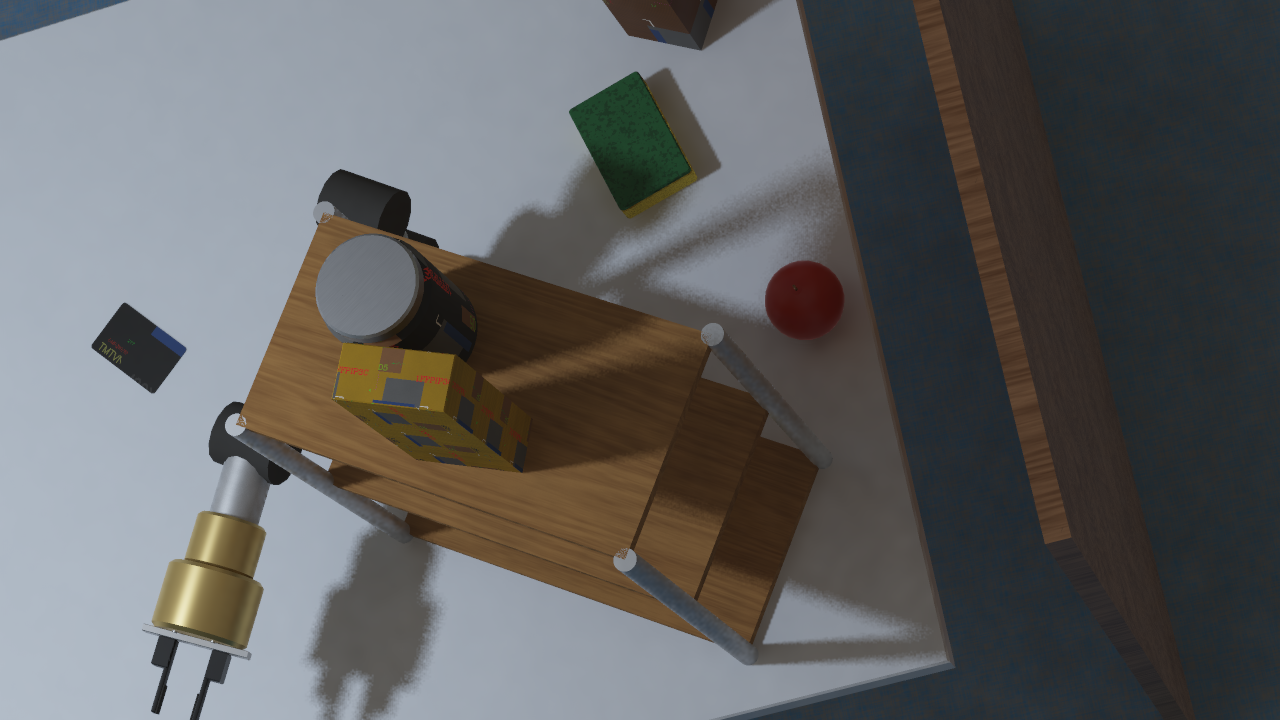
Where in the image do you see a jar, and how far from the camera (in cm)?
(393, 298), 224.2 cm

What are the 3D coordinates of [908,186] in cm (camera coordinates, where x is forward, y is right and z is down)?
(336.4, 29.7, -19.2)

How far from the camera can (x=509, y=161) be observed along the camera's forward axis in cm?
283.1

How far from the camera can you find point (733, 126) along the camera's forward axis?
2779mm

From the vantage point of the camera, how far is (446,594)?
2730 mm

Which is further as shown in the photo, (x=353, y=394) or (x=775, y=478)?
(x=775, y=478)

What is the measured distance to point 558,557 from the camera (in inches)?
98.25

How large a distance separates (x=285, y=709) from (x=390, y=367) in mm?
663

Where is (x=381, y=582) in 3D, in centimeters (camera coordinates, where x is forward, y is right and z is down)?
(275.0, -23.4, 20.1)

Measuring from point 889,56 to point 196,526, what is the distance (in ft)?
3.78

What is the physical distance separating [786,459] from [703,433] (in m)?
0.19

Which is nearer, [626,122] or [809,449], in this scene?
[809,449]

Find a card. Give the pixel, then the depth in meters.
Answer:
[138,348], 2.883 meters

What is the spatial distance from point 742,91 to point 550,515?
62.6 cm

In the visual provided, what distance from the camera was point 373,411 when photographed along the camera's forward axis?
219.5cm

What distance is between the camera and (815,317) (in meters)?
2.65

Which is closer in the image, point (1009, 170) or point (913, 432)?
point (1009, 170)

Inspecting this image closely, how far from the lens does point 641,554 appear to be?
2.48m

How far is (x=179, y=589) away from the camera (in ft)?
8.44
